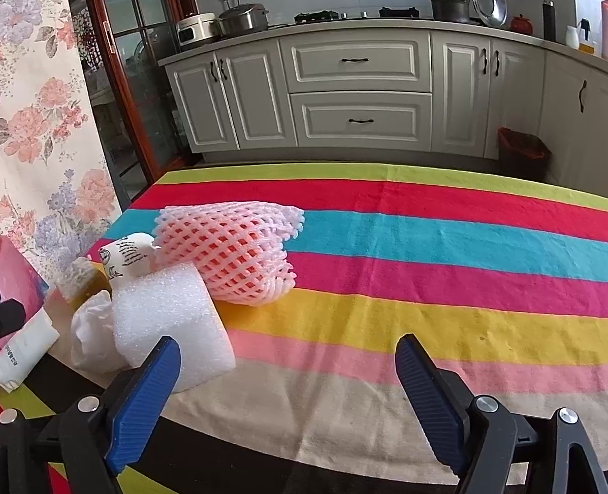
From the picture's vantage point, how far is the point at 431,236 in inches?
10.87

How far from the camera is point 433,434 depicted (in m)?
0.07

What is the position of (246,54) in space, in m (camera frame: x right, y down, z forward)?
(-0.291, -1.030, 1.425)

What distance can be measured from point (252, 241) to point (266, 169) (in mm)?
252

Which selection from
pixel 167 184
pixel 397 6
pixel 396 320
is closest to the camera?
pixel 396 320

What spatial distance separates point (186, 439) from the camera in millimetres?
162

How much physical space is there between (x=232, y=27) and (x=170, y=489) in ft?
6.63

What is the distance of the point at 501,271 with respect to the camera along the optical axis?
230mm

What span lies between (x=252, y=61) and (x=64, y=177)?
129.2cm

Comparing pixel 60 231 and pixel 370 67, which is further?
pixel 370 67

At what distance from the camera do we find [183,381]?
183mm

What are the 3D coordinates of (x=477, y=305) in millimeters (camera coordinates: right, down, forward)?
(133, 43, 210)

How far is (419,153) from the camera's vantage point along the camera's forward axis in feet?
5.03

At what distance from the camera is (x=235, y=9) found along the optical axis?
146.2cm

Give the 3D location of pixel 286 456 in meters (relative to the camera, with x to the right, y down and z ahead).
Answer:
(-0.008, 0.120, 0.151)

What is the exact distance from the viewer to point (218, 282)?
0.670 ft

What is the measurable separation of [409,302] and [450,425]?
0.530 ft

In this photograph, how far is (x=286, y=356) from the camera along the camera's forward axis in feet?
0.67

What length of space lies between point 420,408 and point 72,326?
9.14 inches

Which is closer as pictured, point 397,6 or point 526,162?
point 526,162

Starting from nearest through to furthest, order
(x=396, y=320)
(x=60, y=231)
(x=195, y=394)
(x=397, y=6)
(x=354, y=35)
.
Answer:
1. (x=195, y=394)
2. (x=396, y=320)
3. (x=60, y=231)
4. (x=354, y=35)
5. (x=397, y=6)

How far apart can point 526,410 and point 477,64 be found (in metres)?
1.53

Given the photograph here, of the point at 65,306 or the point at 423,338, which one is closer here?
the point at 423,338
